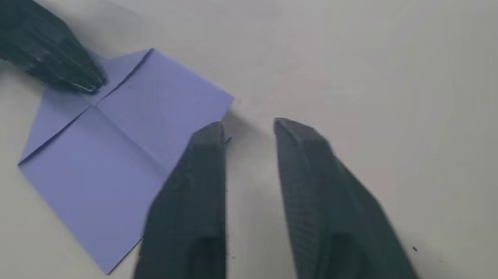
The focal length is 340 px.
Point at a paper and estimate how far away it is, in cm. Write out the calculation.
Location: (102, 152)
Opposite edges: (59, 215), (166, 57)
Size in the image = sqrt((166 - 59)^2 + (215 - 57)^2) = 191 px
Real size ≈ 8.9 cm
Depth = focal length * real size / size in the image = 340 * 8.9 / 191 = 15.8 cm
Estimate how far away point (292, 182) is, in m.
0.080
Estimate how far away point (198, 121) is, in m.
0.149
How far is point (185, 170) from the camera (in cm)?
7.2
